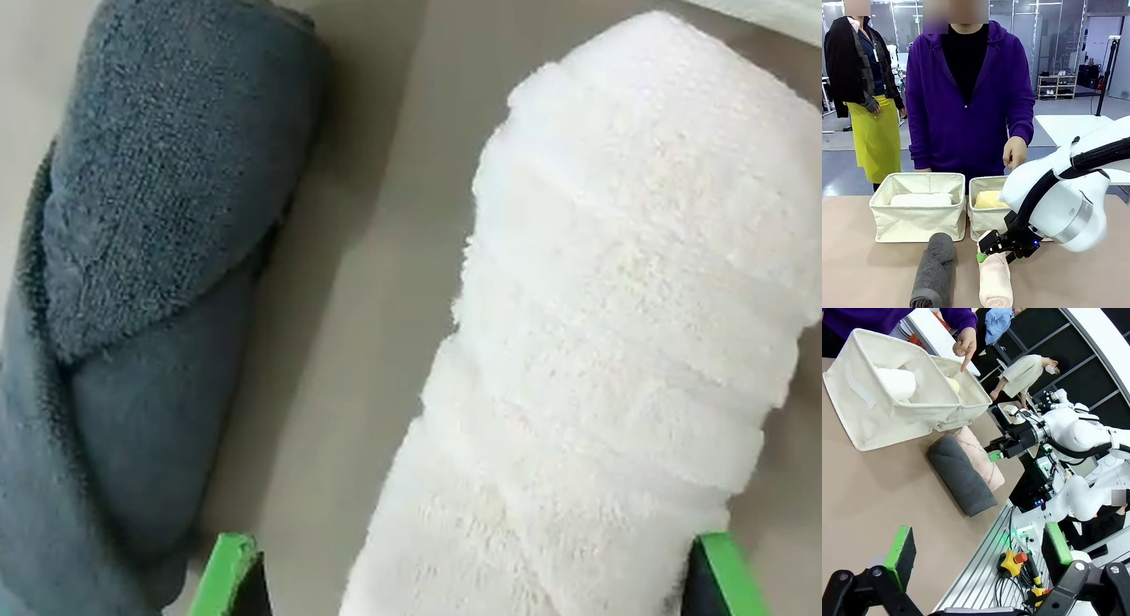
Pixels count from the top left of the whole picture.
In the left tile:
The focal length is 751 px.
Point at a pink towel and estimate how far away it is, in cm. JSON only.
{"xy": [602, 437], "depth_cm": 13.1}
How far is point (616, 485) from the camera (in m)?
0.13
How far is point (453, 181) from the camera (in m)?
0.21
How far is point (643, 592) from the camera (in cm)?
13.7
